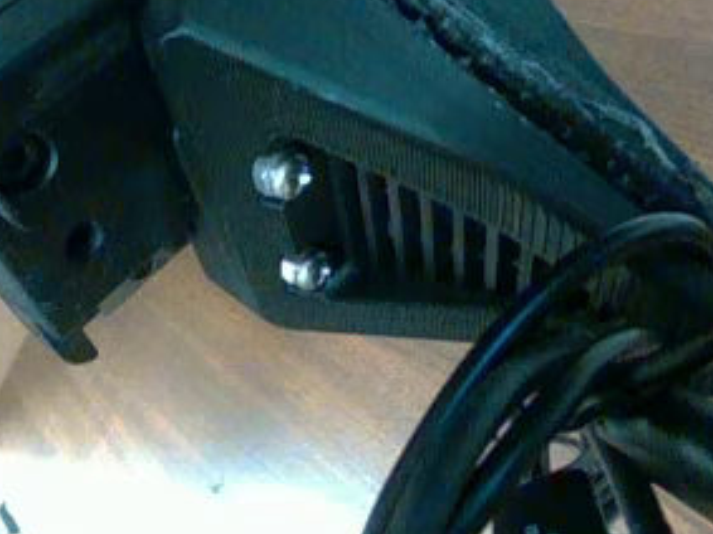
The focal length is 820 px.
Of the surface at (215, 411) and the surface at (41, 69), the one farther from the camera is the surface at (215, 411).
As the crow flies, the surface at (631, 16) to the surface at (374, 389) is 322 mm.
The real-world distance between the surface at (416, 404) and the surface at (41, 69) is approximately 502 mm.
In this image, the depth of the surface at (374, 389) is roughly 604 mm.
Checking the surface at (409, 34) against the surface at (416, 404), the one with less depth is the surface at (409, 34).
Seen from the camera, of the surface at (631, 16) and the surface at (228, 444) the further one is the surface at (228, 444).
